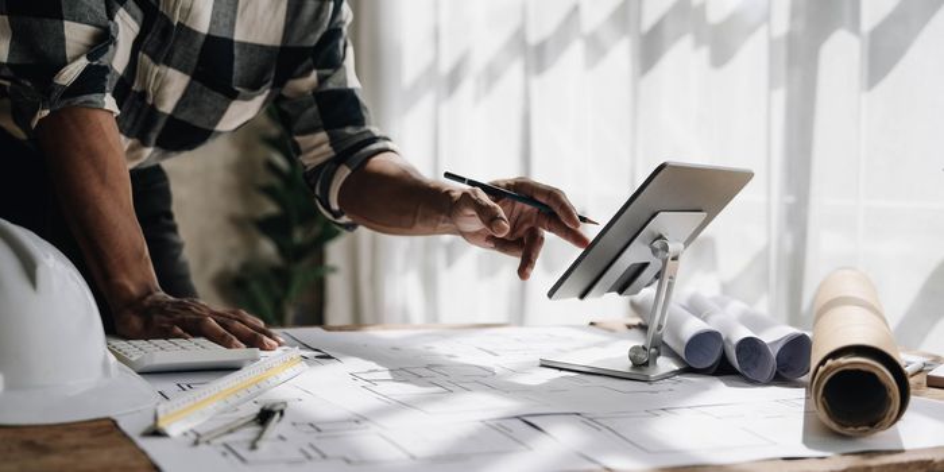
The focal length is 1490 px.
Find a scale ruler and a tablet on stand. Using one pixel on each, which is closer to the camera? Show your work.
Scale ruler: pixel (227, 393), depth ≈ 131.7 cm
Tablet on stand: pixel (646, 259), depth ≈ 158.1 cm
Depths: 131.7 < 158.1
Closer: scale ruler
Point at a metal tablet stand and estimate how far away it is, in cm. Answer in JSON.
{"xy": [629, 282], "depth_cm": 161.6}
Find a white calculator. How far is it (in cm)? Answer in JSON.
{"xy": [178, 355], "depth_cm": 143.6}
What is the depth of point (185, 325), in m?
1.53
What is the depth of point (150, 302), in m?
1.58
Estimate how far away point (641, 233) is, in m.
1.51
